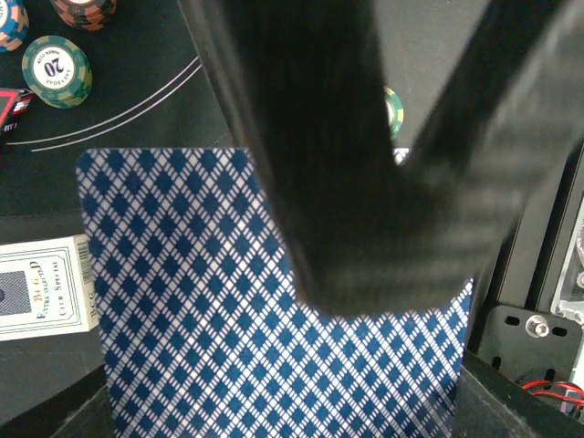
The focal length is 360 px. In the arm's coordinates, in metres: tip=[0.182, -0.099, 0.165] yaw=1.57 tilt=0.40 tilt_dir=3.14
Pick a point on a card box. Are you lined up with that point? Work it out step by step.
Card box: pixel (46, 287)
Spot straight below the gripper: (295, 345)
Offset right in the picture ≈ -0.166 m
Offset up in the picture ≈ -0.017 m, after correcting for the viewing angle (in raw pixels, the point is above the landing spot)
Picture right, in the arm's axes = (cos(yaw), sin(yaw)) = (cos(1.57), sin(1.57)) = (0.001, 1.000)
Picture up, in the arm's axes = (-sin(yaw), cos(yaw)) = (-1.000, 0.001)
Move = offset right · picture right + offset up · picture up = -0.166 · (0.001, 1.000) + (-0.017) · (-1.000, 0.001) = (0.017, -0.166) m
Target = tip + move = (0.182, -0.099) + (0.017, -0.166) = (0.199, -0.265) m
Length of the move = √(0.017² + (-0.166)²) = 0.167 m
Lined up (within 0.02 m)? 0.167 ≥ 0.02, so no
